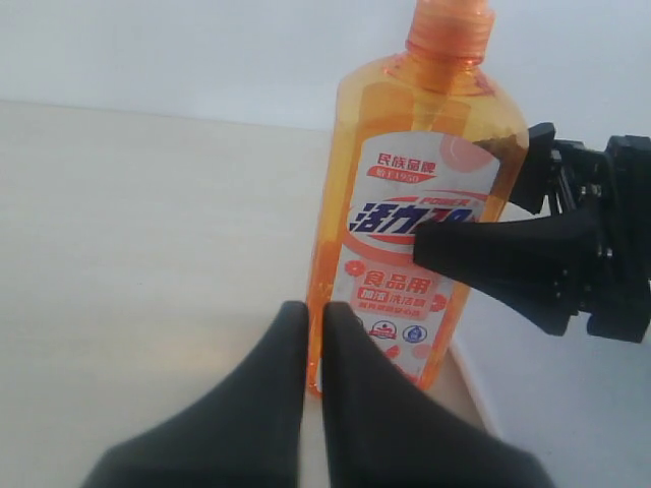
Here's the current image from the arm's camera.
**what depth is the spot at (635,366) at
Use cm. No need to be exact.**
39 centimeters

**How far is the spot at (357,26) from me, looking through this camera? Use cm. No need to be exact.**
63 centimeters

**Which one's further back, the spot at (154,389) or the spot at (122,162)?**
the spot at (122,162)

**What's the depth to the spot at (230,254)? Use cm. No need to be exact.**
45 centimeters

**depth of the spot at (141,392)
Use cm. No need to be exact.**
32 centimeters

